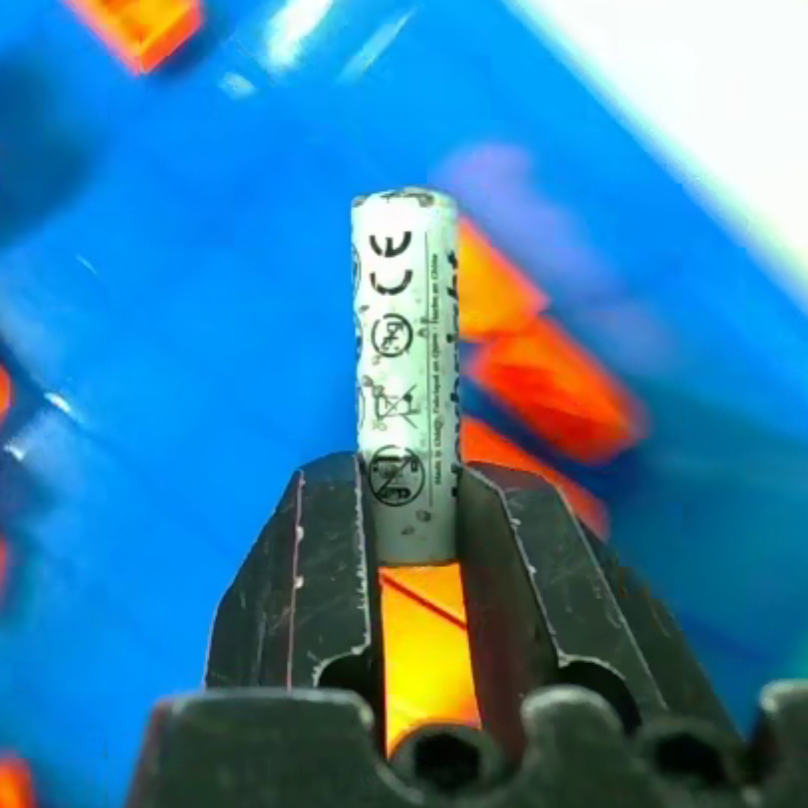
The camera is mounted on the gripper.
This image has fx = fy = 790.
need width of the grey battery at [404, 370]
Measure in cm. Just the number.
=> 1.4
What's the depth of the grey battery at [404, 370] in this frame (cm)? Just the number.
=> 10.5
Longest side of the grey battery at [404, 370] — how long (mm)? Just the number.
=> 50
